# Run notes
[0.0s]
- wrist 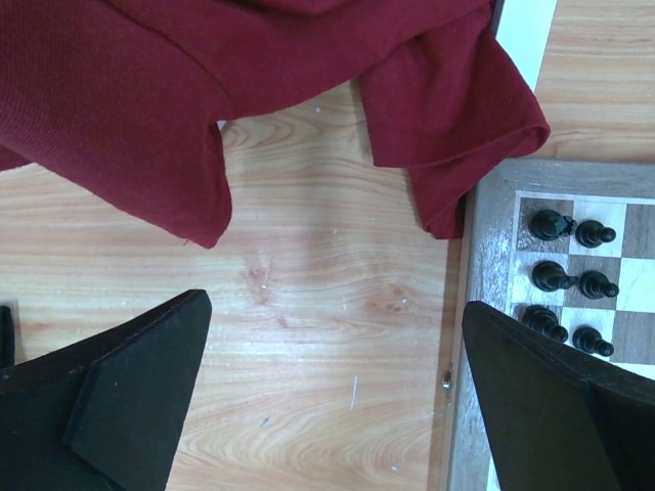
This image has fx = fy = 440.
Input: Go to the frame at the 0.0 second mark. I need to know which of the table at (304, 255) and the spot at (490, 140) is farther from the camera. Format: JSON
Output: {"estimate": "table at (304, 255)"}
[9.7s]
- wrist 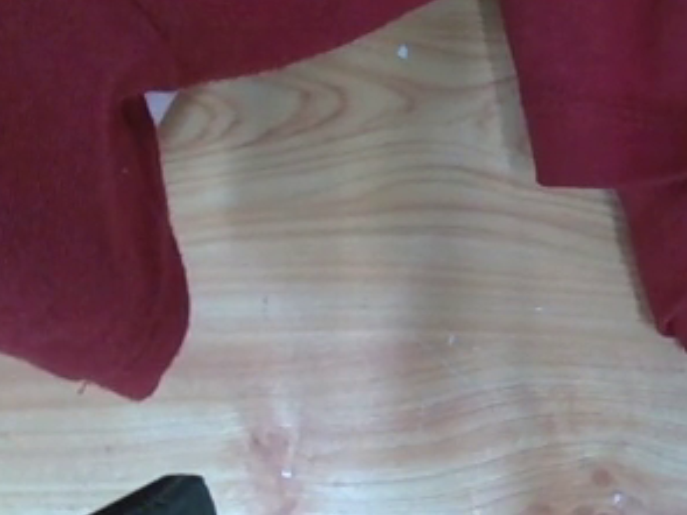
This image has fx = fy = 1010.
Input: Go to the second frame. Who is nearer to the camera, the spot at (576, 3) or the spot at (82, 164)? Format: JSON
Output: {"estimate": "spot at (82, 164)"}
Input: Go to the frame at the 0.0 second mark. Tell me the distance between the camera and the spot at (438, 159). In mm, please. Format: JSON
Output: {"estimate_mm": 243}
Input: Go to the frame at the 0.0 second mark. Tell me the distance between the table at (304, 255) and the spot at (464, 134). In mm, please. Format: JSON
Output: {"estimate_mm": 122}
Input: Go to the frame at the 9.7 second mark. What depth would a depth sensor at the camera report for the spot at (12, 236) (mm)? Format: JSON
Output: {"estimate_mm": 127}
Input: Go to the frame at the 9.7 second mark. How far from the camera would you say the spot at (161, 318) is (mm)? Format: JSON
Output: {"estimate_mm": 162}
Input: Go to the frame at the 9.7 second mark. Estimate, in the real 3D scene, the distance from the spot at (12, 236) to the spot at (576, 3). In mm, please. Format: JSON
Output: {"estimate_mm": 164}
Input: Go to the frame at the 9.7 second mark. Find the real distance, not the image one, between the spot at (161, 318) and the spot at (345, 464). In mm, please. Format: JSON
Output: {"estimate_mm": 130}
